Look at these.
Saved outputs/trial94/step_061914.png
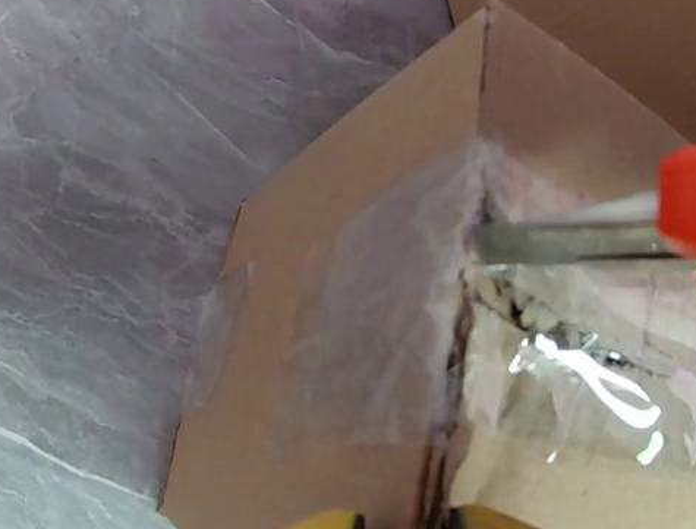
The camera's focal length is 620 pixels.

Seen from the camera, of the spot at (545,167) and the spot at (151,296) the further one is the spot at (151,296).
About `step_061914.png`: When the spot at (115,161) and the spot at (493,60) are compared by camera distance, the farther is the spot at (115,161).
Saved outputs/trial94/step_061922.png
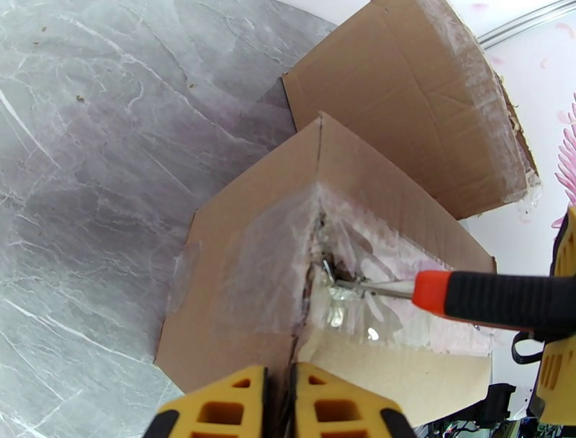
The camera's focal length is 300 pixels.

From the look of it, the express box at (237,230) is 14.7 centimeters from the camera.
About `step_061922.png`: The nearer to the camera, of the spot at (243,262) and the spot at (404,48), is the spot at (243,262).
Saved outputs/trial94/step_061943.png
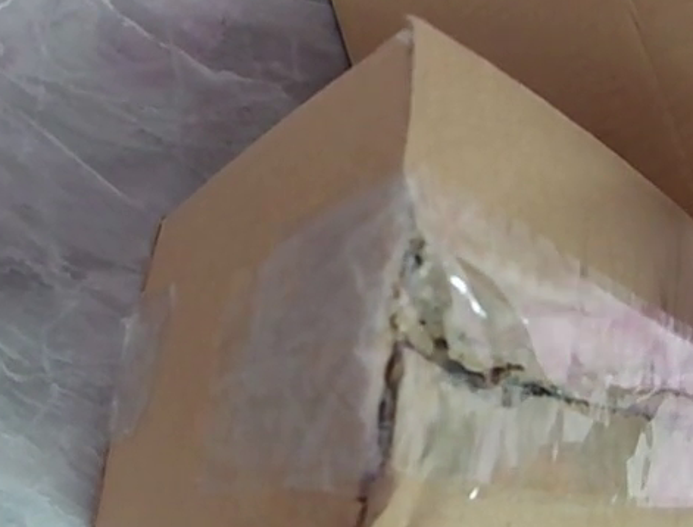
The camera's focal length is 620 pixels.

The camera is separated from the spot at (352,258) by 10.8 centimeters.
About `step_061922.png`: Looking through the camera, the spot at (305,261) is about 9.6 centimeters away.
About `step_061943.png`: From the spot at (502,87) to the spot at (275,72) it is 19.5 centimeters.
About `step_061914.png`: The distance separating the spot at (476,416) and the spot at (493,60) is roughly 6.9 centimeters.
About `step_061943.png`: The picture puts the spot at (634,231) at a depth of 14.6 centimeters.
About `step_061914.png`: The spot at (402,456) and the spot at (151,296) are 16.1 centimeters apart.
